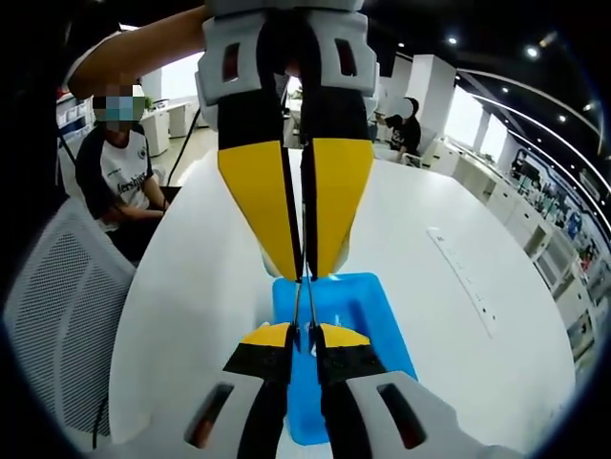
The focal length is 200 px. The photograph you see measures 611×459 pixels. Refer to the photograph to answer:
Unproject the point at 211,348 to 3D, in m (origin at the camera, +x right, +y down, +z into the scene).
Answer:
(-0.106, 0.127, 0.179)

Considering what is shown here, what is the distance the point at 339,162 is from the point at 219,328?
8.76 inches

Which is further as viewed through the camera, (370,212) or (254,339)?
(370,212)

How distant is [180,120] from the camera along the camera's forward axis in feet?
9.347

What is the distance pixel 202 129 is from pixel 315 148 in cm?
482.9

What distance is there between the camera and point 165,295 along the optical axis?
0.213 meters

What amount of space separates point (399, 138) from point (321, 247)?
2261 mm

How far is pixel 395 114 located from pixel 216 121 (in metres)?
2.171

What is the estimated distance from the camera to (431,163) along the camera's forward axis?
287.5 cm

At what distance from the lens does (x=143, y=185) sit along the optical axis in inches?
24.49

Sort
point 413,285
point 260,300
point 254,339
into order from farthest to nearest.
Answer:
point 413,285 → point 260,300 → point 254,339

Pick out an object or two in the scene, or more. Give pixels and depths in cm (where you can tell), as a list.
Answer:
- container (355, 308): 24.3 cm
- mesh chair (57, 297)
- seated person (115, 167)

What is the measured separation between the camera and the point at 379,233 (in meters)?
0.380

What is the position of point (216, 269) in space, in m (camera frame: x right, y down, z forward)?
(-0.129, 0.050, 0.263)

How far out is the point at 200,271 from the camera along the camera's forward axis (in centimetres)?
25.5

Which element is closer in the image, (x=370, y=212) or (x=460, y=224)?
(x=370, y=212)

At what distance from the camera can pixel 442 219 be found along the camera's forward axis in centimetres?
47.3

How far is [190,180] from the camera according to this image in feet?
1.450
